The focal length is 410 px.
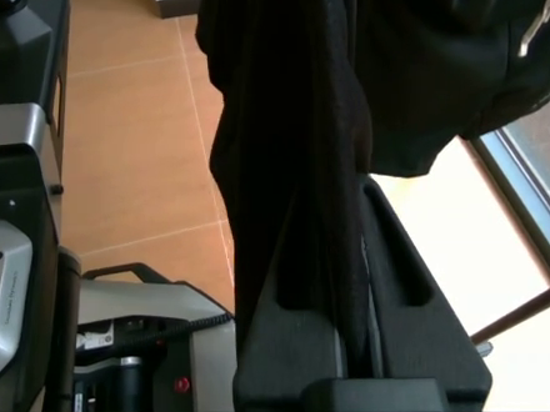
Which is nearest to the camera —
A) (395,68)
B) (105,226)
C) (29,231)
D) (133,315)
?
(29,231)

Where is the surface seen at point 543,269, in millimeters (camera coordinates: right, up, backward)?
(802, -189, -1147)

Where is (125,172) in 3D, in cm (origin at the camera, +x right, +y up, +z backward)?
(-48.6, 11.0, -136.4)

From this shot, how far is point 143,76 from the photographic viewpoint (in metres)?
1.57

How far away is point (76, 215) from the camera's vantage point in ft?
4.25

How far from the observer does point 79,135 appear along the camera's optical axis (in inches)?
56.98

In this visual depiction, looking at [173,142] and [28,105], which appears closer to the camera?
[28,105]

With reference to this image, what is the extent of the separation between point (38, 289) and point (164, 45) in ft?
4.97

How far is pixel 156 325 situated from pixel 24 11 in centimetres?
65.8

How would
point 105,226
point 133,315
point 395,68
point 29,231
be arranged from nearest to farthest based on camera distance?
point 29,231
point 395,68
point 133,315
point 105,226

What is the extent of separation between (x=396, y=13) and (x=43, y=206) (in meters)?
0.41

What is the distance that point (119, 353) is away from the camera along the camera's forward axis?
0.90 metres

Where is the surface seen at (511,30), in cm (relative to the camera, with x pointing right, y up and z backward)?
(29.4, 21.8, -47.4)

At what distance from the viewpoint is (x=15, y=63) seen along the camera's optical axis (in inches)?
16.62

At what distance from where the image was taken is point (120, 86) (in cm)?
154.9

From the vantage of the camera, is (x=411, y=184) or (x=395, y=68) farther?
(x=411, y=184)

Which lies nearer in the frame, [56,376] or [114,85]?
[56,376]

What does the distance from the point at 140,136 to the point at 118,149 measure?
85 mm

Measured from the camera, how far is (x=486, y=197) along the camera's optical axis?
1.27 m

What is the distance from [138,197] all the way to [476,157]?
1.14 m

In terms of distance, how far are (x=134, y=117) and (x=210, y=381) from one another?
99.9 cm

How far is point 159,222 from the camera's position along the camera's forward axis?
1268 millimetres

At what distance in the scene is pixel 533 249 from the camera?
46.42 inches
